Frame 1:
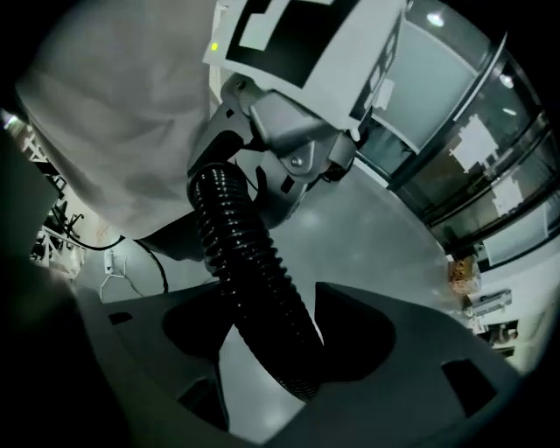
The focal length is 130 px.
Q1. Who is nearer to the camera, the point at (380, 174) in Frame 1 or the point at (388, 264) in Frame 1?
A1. the point at (388, 264) in Frame 1

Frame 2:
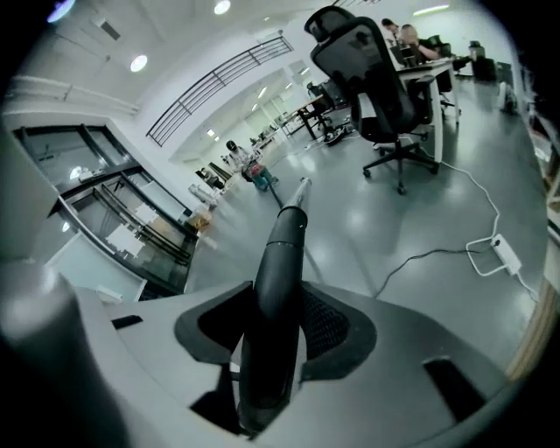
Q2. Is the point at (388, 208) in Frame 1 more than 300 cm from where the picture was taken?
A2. nope

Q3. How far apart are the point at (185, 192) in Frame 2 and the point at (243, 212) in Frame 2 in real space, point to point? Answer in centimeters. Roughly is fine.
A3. approximately 273 cm

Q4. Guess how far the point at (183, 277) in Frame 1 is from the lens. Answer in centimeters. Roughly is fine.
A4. approximately 82 cm

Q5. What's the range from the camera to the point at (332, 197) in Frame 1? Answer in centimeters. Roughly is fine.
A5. approximately 141 cm

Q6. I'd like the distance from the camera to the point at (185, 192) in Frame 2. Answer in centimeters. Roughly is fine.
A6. approximately 377 cm

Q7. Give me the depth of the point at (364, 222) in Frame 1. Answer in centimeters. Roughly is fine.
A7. approximately 131 cm

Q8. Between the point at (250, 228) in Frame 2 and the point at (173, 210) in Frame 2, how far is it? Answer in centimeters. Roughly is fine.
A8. approximately 288 cm

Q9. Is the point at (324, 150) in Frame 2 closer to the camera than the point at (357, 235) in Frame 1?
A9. nope

